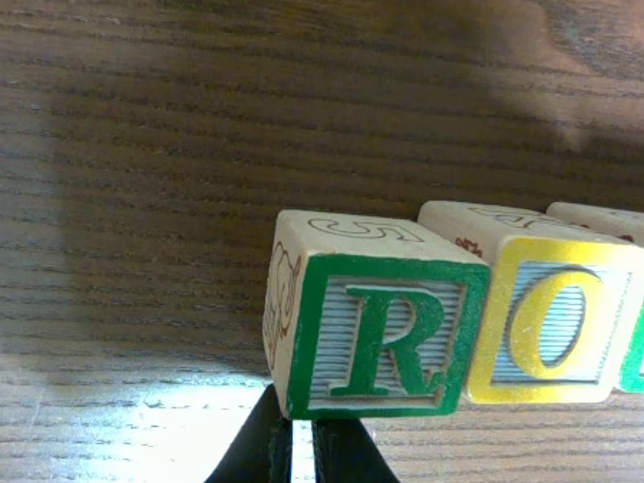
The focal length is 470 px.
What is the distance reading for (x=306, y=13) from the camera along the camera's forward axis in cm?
8.6

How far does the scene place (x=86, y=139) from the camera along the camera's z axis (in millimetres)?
82

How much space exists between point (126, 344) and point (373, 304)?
0.055m

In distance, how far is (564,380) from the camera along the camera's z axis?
3.29 inches

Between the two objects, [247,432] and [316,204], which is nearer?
[247,432]

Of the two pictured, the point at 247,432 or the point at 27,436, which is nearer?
the point at 247,432

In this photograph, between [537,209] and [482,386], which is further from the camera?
[537,209]

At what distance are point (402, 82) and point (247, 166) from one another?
35mm

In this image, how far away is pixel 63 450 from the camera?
0.317 feet

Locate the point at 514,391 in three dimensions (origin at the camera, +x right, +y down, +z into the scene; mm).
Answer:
(33, 26, 81)

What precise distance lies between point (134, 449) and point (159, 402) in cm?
1.3

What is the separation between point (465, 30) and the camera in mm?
94

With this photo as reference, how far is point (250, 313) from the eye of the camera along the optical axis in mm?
99

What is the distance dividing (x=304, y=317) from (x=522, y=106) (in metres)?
0.069

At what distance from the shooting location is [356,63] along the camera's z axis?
90mm

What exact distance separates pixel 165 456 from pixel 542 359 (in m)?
0.081

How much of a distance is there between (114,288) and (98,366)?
0.018 meters

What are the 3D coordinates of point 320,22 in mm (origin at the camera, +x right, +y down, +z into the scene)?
(0, -41, 87)

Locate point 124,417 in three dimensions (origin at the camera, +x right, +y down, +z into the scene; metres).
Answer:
(-0.043, 0.038, 0.098)

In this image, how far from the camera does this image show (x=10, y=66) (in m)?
0.076

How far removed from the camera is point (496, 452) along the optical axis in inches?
4.96
